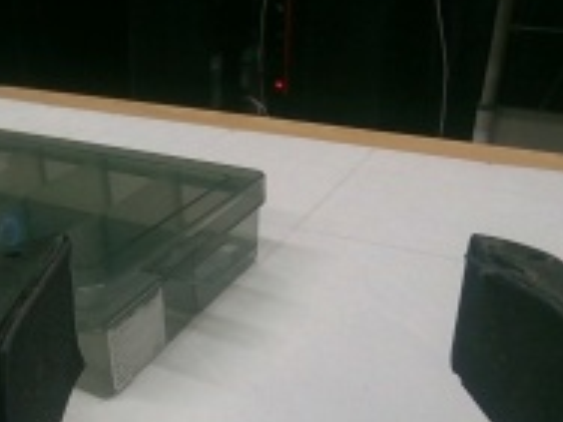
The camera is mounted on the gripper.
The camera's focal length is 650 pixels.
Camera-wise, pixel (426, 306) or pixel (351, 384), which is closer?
pixel (351, 384)

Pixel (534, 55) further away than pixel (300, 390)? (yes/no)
yes

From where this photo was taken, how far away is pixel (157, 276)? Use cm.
Close to 23.8 centimetres.

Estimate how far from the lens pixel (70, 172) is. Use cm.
Pixel (70, 172) sits about 34.0 centimetres away.

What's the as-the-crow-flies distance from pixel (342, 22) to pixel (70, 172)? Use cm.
It comes to 143.8 centimetres.

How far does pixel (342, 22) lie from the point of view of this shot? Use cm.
168.3 centimetres, roughly.

